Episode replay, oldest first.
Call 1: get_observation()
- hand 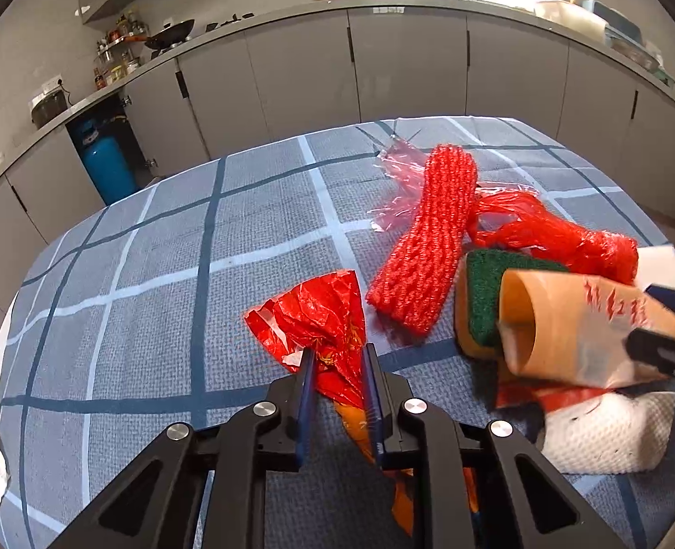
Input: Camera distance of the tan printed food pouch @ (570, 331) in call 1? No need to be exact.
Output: roughly 80 millimeters
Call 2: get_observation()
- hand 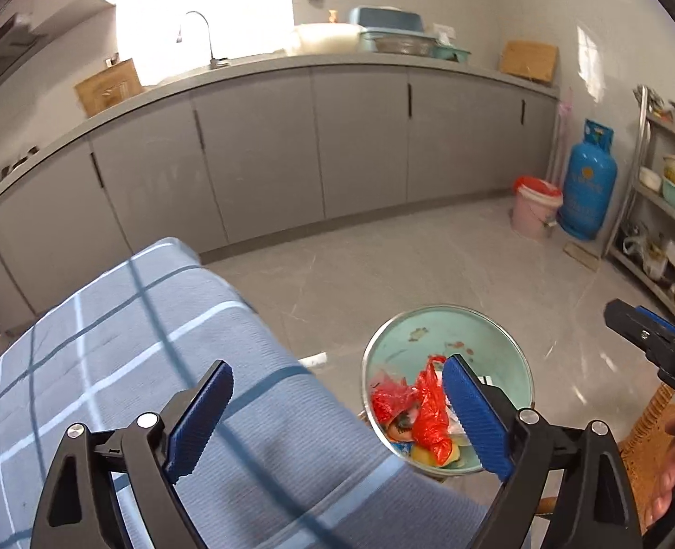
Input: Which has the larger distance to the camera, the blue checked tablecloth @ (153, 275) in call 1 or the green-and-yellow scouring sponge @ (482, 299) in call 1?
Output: the blue checked tablecloth
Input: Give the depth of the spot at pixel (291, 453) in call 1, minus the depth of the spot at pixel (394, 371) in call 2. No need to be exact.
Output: -361 millimeters
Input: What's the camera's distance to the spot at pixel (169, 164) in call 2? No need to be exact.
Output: roughly 854 millimeters
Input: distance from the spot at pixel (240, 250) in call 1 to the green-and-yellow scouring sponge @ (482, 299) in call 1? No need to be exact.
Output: roughly 170 millimeters
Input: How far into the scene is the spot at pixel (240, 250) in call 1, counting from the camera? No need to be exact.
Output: roughly 210 millimeters
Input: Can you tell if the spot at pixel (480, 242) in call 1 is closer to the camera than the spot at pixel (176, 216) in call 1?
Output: yes
